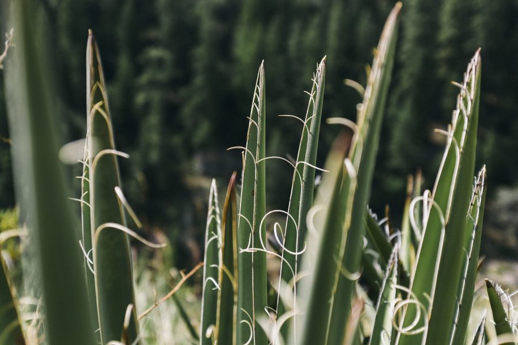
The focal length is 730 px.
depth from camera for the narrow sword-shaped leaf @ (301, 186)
62.8 cm

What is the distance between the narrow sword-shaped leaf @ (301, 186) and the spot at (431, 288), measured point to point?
14.1 cm

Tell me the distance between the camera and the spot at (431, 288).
55.7 cm

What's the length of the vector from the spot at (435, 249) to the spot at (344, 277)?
9.3 cm

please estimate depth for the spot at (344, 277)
50.9 cm

